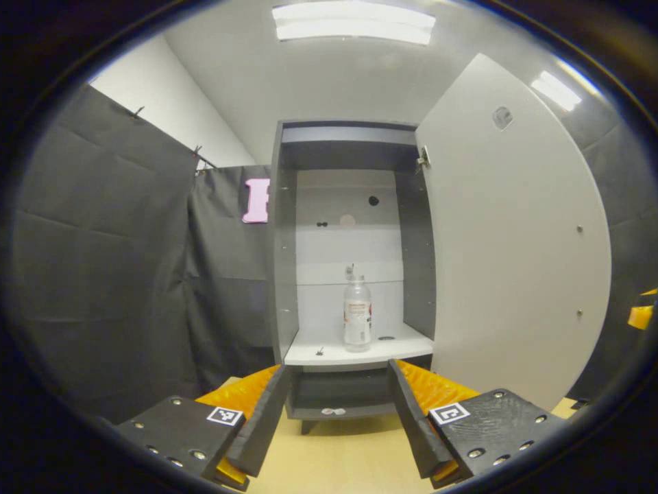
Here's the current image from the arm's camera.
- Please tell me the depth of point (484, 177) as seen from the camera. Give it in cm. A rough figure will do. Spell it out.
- Twenty-seven centimetres
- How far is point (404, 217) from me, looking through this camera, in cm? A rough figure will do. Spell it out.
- Sixty-nine centimetres
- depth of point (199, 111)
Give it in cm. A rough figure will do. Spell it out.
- One hundred fifty-nine centimetres
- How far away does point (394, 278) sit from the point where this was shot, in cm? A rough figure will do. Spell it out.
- Seventy-three centimetres
